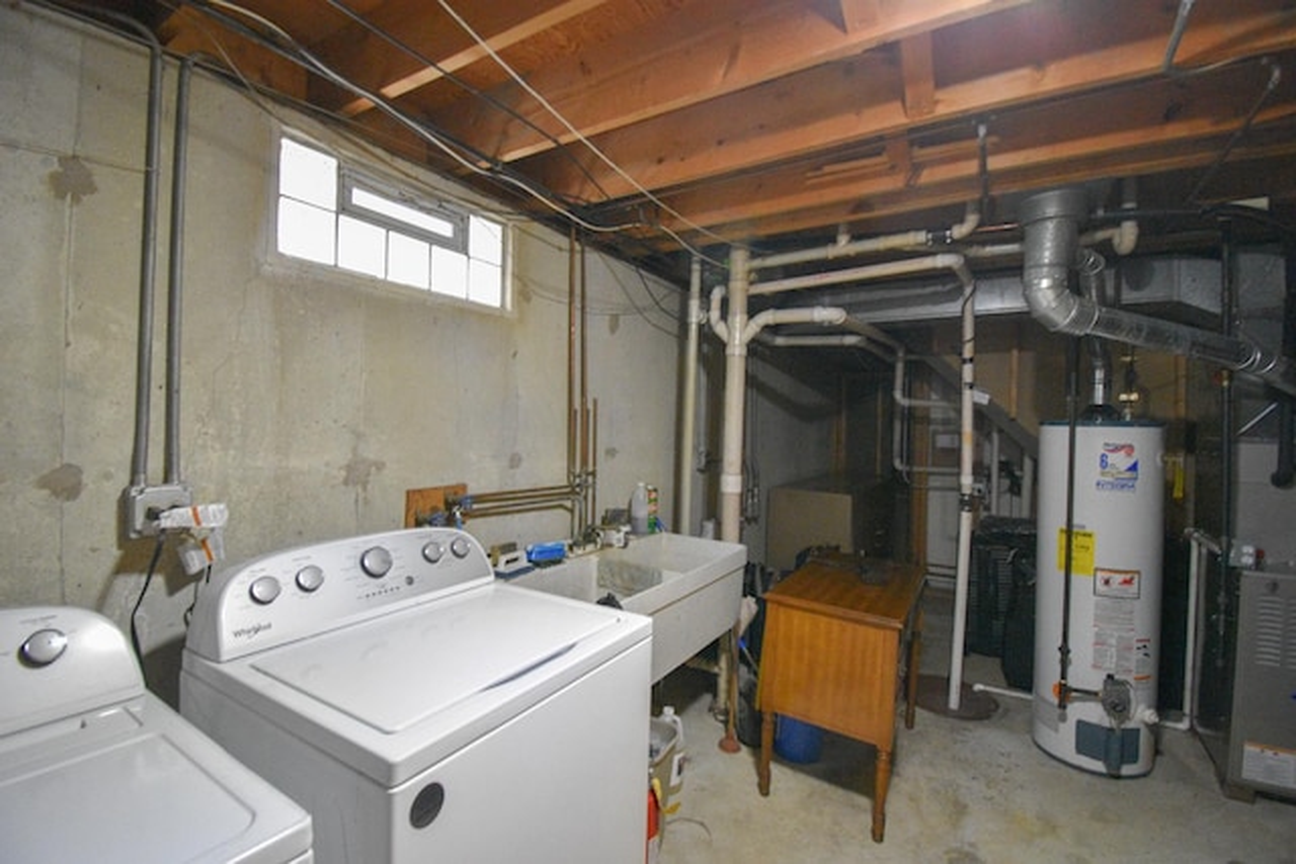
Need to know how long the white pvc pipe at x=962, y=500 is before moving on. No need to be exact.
1.8 m.
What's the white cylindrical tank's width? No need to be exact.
0.4 m.
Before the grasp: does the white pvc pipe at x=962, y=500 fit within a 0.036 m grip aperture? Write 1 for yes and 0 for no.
0
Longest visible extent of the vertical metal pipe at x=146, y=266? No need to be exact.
0.9 m.
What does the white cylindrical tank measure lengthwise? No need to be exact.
1.3 m.
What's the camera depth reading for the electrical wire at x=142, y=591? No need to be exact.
1.4 m.
